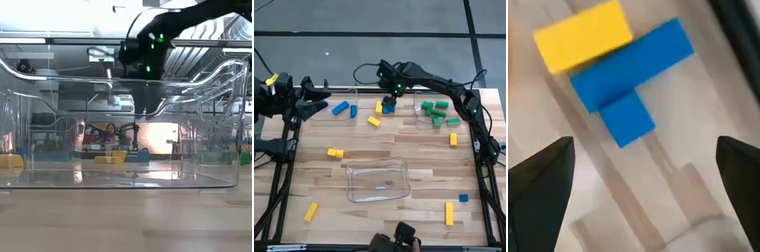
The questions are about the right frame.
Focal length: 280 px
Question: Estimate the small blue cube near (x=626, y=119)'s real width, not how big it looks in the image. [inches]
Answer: 1.1 in

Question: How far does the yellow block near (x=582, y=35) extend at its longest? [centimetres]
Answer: 6.1 cm

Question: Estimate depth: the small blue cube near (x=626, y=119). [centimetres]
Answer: 19.0 cm

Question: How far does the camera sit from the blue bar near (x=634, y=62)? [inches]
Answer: 7.8 in

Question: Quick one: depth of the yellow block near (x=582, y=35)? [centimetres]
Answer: 18.3 cm

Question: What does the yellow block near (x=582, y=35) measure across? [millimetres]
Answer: 30 mm

